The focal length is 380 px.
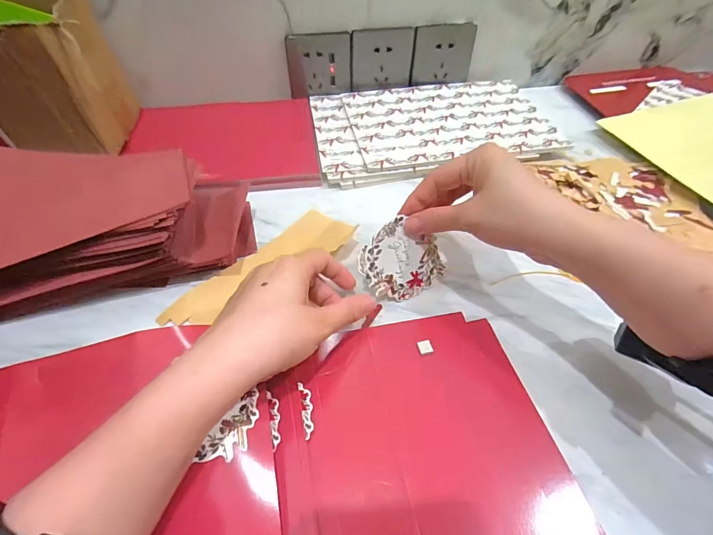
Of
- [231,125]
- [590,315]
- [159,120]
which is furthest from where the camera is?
[231,125]

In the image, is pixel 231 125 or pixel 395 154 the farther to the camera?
pixel 231 125

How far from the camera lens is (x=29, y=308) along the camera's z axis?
13.04 inches

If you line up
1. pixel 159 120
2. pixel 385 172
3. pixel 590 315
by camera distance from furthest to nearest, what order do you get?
pixel 159 120 > pixel 385 172 > pixel 590 315

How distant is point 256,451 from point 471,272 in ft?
0.807

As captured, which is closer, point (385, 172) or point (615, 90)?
point (385, 172)

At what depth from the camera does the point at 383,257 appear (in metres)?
0.326

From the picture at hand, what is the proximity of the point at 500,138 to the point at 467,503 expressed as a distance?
0.396 metres

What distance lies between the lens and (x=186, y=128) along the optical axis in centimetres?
50.2

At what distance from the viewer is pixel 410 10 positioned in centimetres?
48.2

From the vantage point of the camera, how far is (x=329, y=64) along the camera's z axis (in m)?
0.514

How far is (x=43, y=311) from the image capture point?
1.097 ft

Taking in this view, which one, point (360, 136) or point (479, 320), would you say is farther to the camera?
point (360, 136)

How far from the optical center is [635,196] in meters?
0.423

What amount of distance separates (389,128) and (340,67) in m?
0.122

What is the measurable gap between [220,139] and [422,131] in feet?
0.922

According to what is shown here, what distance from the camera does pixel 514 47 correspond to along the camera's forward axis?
21.45 inches

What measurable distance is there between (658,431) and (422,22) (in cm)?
50.9

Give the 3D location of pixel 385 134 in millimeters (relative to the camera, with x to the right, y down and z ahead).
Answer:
(36, -167, 472)

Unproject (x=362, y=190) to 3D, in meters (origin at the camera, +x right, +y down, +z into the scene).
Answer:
(0.007, -0.088, 0.432)

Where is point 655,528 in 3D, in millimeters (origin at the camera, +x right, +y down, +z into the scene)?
(193, 168, 243)

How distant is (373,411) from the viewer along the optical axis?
27.9cm

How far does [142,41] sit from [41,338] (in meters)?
0.368
